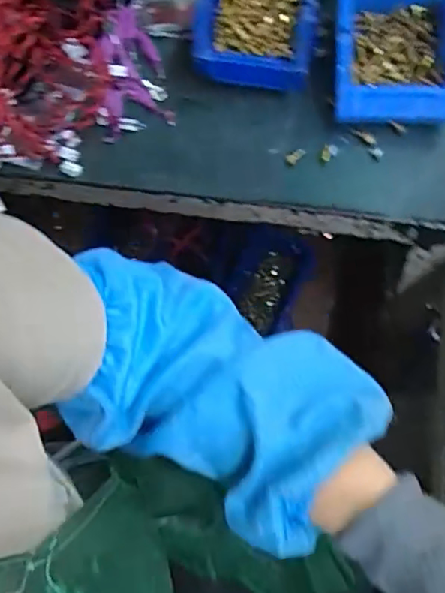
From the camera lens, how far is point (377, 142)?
46.3 cm

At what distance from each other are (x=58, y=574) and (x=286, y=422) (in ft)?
0.419

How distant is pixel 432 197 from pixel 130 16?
0.352 meters

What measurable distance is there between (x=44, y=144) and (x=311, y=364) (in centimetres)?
32.2

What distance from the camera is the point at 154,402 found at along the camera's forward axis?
0.327m

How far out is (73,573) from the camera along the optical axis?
23.4 centimetres

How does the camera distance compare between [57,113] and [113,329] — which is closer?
[113,329]

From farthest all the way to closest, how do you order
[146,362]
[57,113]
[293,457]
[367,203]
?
[57,113]
[367,203]
[146,362]
[293,457]

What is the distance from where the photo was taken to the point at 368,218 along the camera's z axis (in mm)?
444

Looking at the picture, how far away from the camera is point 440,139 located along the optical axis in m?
0.450

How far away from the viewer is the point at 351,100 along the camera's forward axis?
0.449 m

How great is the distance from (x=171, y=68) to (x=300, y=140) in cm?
15.0

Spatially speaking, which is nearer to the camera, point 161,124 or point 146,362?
point 146,362

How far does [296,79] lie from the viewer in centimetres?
47.6

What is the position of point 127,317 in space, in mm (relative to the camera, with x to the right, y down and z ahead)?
(-51, 11, 313)

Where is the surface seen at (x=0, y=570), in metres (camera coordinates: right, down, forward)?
(-0.074, 0.093, 0.204)

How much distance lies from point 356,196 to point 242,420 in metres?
0.231

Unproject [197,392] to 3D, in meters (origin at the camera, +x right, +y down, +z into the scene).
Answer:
(-0.012, 0.053, 0.319)

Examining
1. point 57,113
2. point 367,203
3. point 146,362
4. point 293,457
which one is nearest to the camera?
point 293,457

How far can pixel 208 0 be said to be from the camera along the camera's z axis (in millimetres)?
474

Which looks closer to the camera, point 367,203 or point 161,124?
point 367,203

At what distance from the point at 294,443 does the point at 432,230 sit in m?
0.233

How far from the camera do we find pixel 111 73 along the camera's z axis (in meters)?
0.519
